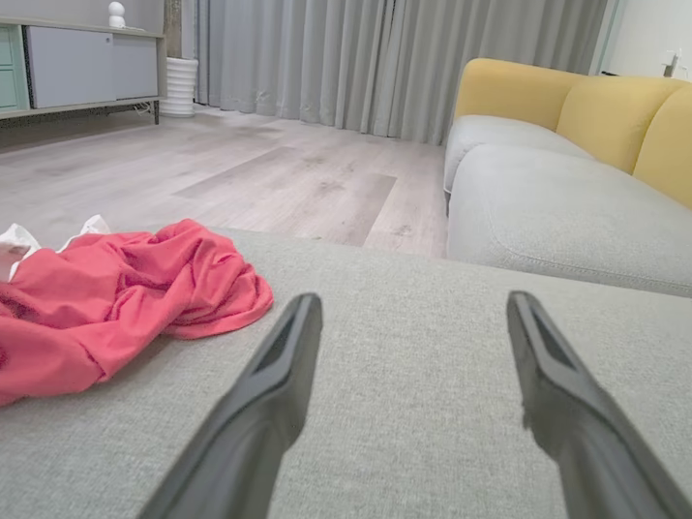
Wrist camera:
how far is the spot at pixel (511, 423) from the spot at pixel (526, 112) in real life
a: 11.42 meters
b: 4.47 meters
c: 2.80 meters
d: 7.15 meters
c: 2.80 meters
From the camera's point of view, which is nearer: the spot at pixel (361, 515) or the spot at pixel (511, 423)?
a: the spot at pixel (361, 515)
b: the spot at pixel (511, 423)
a: the spot at pixel (361, 515)
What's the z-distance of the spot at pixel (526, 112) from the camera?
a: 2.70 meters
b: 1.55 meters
a: 2.70 meters
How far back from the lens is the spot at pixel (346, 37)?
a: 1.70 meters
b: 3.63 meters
b: 3.63 meters
